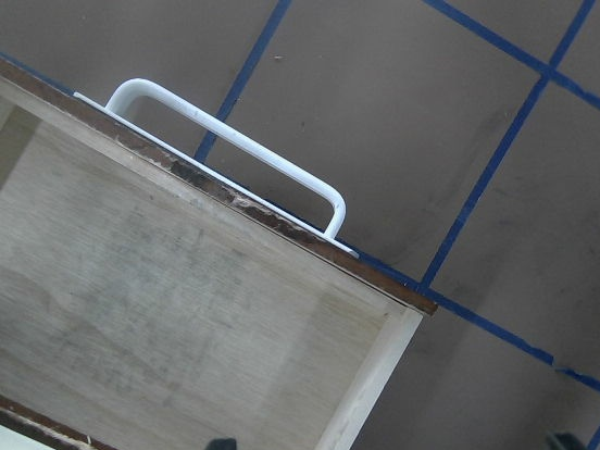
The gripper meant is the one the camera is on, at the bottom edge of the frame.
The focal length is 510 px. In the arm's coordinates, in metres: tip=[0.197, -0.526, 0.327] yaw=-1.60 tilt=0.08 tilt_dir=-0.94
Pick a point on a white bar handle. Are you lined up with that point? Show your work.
White bar handle: pixel (138, 87)
Spot straight below the gripper: (350, 326)
Error right in the image: about -0.131 m
Error up in the image: about 0.162 m
Image right, in the arm's axes = (cos(yaw), sin(yaw)) = (cos(-1.60), sin(-1.60)) = (-0.029, -1.000)
Image up, in the arm's axes = (-sin(yaw), cos(yaw)) = (1.000, -0.029)
Move = error right * image right + error up * image up = -0.131 * (-0.029, -1.000) + 0.162 * (1.000, -0.029) = (0.166, 0.126) m
Goal = tip + move = (0.197, -0.526) + (0.166, 0.126) = (0.363, -0.400) m
Distance to move = sqrt(0.166^2 + 0.126^2) = 0.208 m
Lined up (within 0.02 m)? 0.208 >= 0.02, so no
